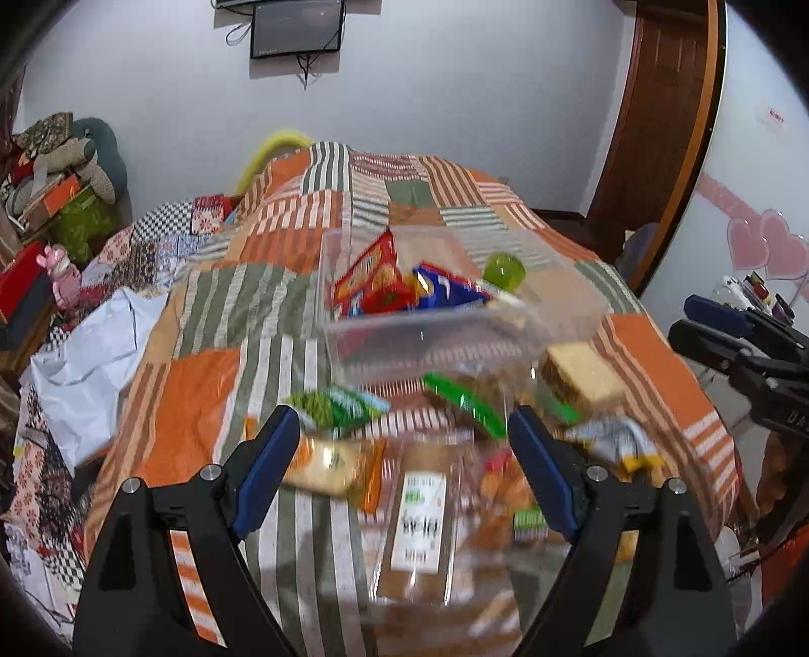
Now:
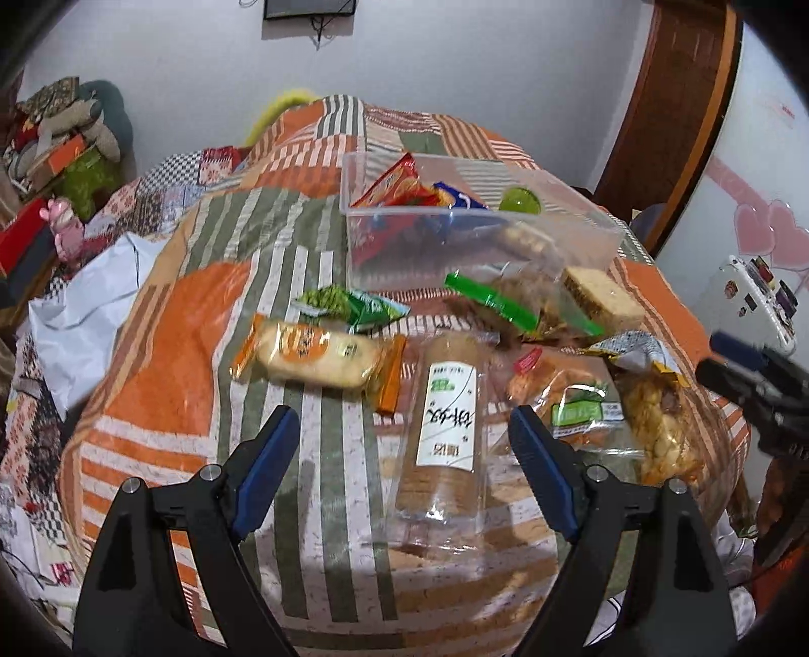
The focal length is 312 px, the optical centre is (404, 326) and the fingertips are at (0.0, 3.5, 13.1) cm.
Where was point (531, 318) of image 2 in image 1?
[501, 423]
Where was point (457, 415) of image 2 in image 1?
[426, 524]
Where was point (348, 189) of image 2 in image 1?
[329, 274]
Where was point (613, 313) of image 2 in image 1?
[590, 398]
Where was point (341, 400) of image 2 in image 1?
[329, 499]
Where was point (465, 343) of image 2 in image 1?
[437, 450]
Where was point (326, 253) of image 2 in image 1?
[311, 342]
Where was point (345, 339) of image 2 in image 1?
[328, 448]
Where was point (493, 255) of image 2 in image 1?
[475, 334]
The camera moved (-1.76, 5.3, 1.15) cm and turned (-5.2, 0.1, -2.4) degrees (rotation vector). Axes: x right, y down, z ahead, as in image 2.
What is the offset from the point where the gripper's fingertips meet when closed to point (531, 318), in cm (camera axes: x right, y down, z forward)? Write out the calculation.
Same point in image 1: (501, 423)
Lens distortion: too large to triangulate
Depth: about 17.8 cm
Right of the camera: about 7.7 cm
Down from the camera: about -0.5 cm
Offset = (right, down, depth) - fingertips = (7.7, -0.5, 17.8) - (0.0, 3.5, 13.1) = (7.7, -4.0, 4.7) cm
Between the fingers? no
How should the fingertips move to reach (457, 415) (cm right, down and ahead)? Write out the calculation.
Same point in image 1: (426, 524)
Lens distortion: too large to triangulate
Depth: about 14.1 cm
Right of the camera: about 2.5 cm
Down from the camera: about 4.2 cm
Offset = (right, down, depth) - fingertips = (2.5, 4.2, 14.1) - (0.0, 3.5, 13.1) = (2.5, 0.7, 1.0) cm
Between the fingers? maybe
